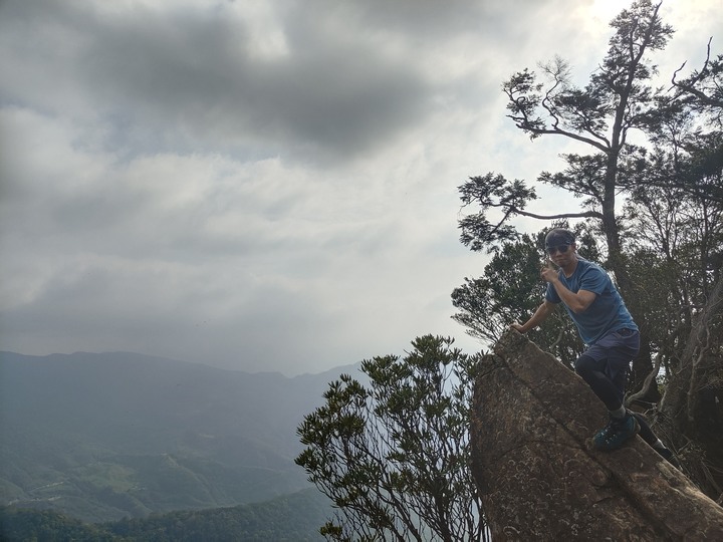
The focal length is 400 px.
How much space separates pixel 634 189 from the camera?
1584 centimetres

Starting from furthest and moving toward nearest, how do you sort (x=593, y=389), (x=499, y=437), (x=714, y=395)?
(x=714, y=395), (x=499, y=437), (x=593, y=389)

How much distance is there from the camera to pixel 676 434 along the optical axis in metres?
11.0

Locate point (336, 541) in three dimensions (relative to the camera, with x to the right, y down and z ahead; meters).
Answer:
(-0.36, 3.98, 5.93)

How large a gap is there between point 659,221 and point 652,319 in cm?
441

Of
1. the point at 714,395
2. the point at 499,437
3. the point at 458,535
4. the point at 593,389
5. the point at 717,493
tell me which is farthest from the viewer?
the point at 714,395

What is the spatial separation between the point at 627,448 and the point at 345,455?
13.0 feet

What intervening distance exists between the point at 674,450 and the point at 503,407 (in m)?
8.40

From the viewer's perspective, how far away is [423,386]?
671 cm

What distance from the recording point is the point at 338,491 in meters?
6.26

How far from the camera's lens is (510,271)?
653 inches

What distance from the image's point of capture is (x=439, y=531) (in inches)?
246

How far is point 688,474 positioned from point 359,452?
350 inches

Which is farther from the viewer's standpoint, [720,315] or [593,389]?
[720,315]

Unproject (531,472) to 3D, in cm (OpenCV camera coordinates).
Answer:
(193, 228, 457)

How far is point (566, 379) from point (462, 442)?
2.26 m

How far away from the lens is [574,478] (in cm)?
431

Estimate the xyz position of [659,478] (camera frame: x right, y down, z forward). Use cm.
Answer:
(293, 204, 397)

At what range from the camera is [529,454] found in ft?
15.4

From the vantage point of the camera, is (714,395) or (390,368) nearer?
(390,368)

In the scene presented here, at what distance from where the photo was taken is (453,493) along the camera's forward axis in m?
6.34

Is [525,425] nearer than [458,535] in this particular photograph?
Yes

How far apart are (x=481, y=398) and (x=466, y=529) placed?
8.57 feet
